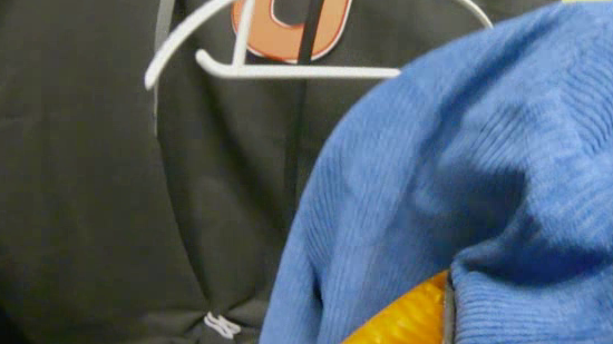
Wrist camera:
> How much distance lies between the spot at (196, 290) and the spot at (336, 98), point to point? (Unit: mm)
~716 mm.
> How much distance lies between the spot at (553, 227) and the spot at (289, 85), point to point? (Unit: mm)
~550 mm.
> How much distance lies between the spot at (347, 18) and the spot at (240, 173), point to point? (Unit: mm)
~411 mm.
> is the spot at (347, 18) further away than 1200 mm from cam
No.
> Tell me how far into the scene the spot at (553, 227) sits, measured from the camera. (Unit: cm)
~8 cm.
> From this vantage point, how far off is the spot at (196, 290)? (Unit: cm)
~91 cm.
